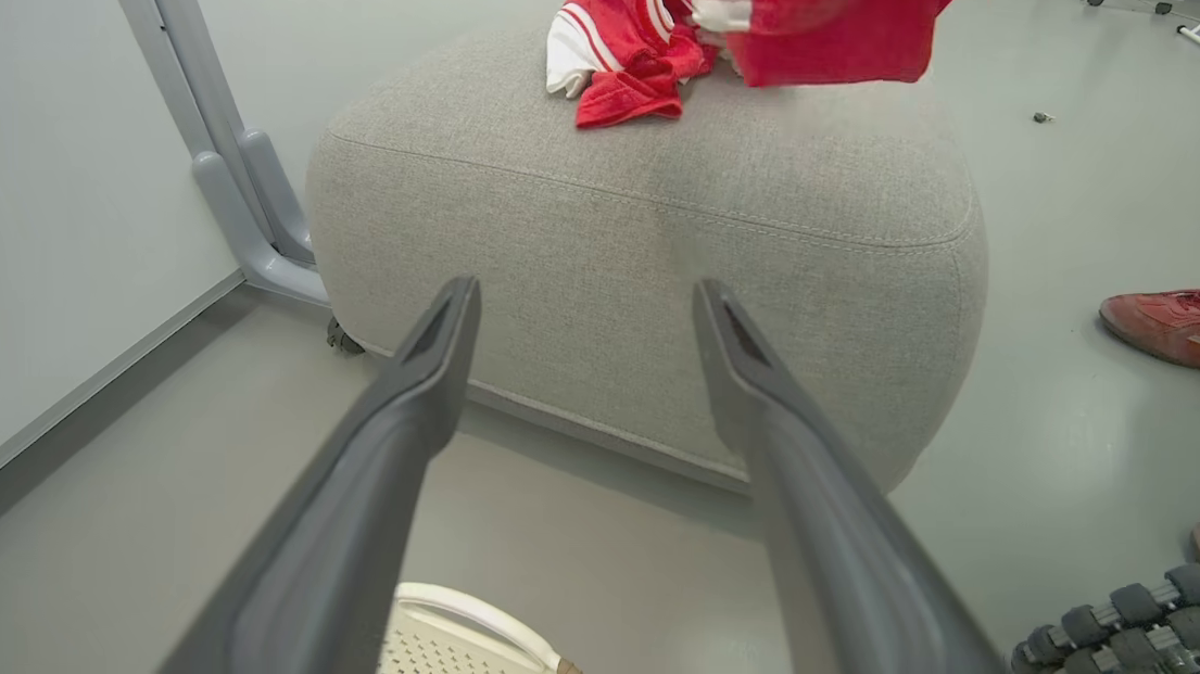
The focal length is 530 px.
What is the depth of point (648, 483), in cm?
53.6
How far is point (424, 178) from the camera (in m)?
0.407
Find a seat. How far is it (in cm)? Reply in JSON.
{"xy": [634, 250], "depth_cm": 35.5}
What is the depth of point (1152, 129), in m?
1.185
